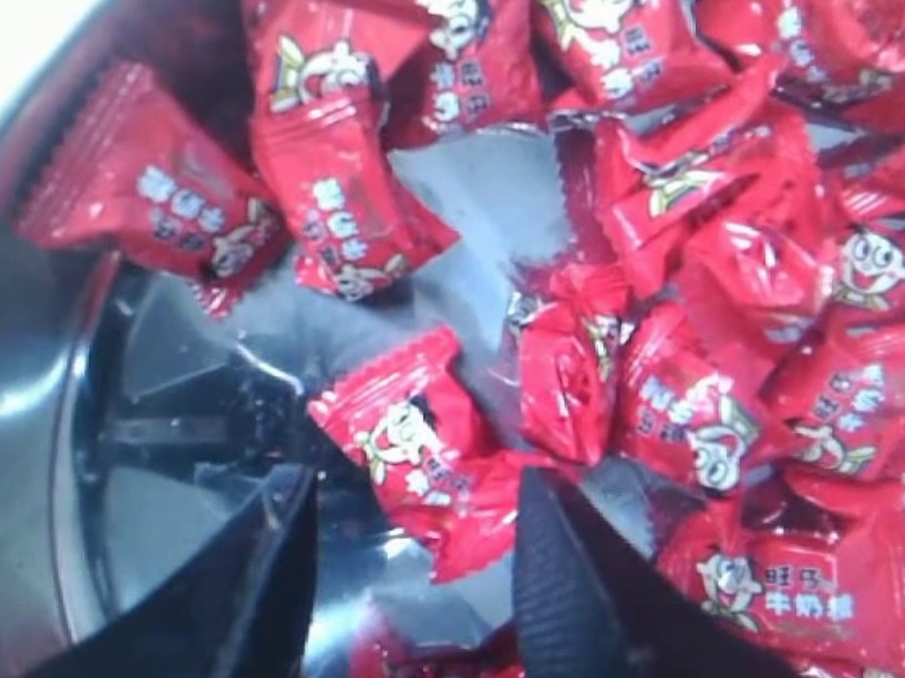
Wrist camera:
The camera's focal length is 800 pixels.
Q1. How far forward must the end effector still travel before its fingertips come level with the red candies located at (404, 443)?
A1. 18 millimetres

